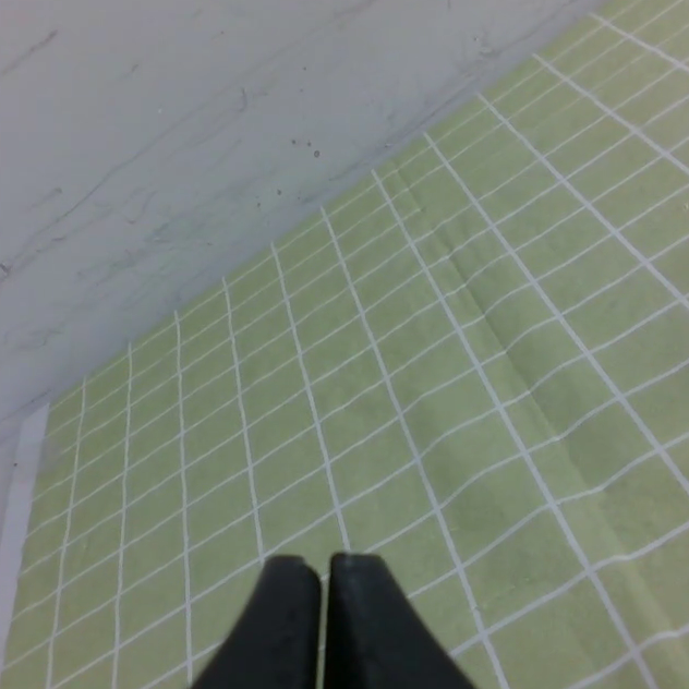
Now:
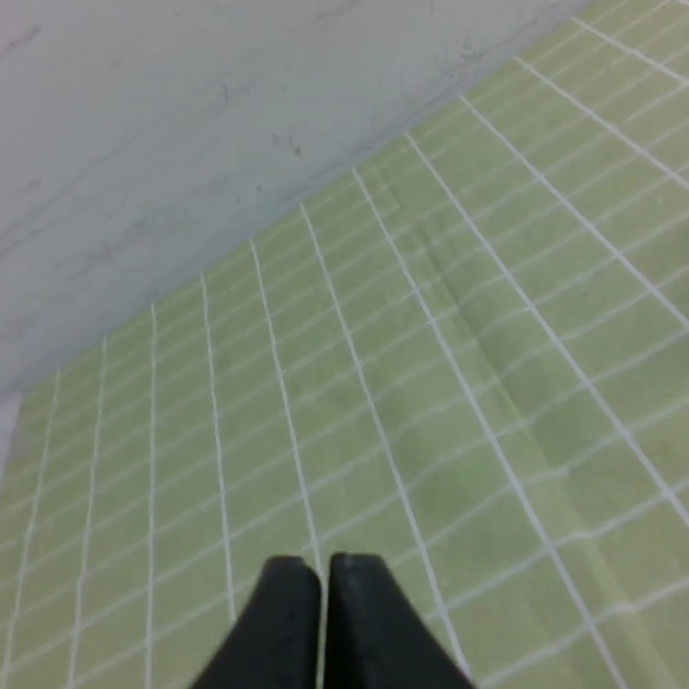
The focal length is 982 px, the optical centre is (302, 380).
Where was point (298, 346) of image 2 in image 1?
[324, 356]
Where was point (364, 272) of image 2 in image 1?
[388, 279]
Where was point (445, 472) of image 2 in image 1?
[479, 490]
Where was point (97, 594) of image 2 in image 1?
[135, 612]
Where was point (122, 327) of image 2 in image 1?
[146, 335]
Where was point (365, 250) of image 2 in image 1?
[388, 256]
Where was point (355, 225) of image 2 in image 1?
[377, 229]
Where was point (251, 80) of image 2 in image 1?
[267, 86]
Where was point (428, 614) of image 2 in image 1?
[469, 637]
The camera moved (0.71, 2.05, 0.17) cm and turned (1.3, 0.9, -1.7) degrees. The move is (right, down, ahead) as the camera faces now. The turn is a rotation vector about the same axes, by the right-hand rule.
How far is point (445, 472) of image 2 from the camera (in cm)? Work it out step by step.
Match in image 1: (479, 490)
Lens distortion: small
With the camera's turn undone = (479, 490) rotated by (-1.3, -0.9, 1.7) degrees = (460, 517)
Parallax in y = 517 - 472 = 45 px
Pixels from centre = 517 - 380 = 137 px
Depth = (focal length * move down - pixels from centre * move ahead) / parallax = (982 * 2.05 - 137 * 0.17) / 45 = (2013.1 - 23.29) / 45 = 1989.81 / 45 = 44.2 cm
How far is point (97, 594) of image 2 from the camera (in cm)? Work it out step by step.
Match in image 1: (135, 612)
Lens distortion: small
With the camera's turn undone = (135, 612) rotated by (-1.3, -0.9, 1.7) degrees = (111, 631)
Parallax in y = 631 - 594 = 37 px
Pixels from centre = 631 - 380 = 251 px
Depth = (focal length * move down - pixels from centre * move ahead) / parallax = (982 * 2.05 - 251 * 0.17) / 37 = (2013.1 - 42.67) / 37 = 1970.43 / 37 = 53.3 cm
